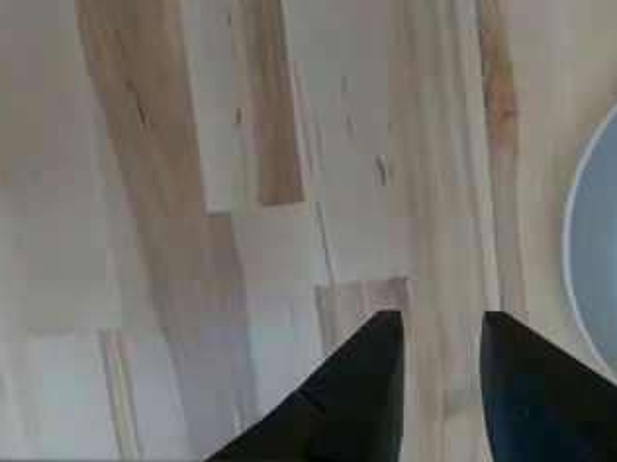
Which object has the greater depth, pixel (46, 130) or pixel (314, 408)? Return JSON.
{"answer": "pixel (46, 130)"}
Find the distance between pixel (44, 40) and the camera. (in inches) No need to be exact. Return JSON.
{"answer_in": 11}
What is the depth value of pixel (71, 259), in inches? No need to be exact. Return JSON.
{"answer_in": 12}
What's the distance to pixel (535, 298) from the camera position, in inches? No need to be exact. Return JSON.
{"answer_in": 12}
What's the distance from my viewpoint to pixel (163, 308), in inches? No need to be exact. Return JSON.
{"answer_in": 12}
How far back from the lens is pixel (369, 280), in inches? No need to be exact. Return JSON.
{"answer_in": 12}
